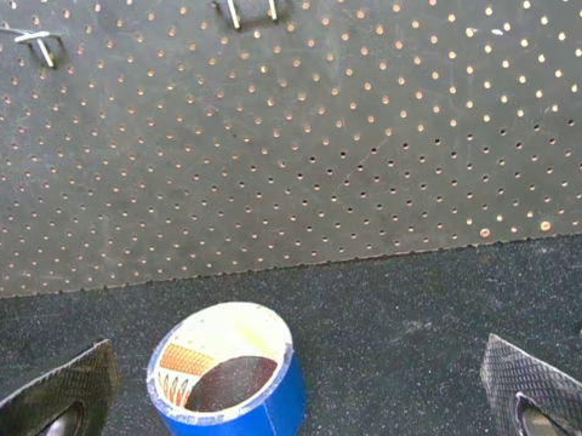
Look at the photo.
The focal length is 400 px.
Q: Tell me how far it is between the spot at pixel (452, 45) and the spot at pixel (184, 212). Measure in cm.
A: ~25.8 cm
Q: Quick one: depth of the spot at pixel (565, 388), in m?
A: ~0.071 m
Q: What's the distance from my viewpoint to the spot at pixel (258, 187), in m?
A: ~0.347 m
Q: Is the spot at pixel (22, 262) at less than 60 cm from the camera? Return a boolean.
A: True
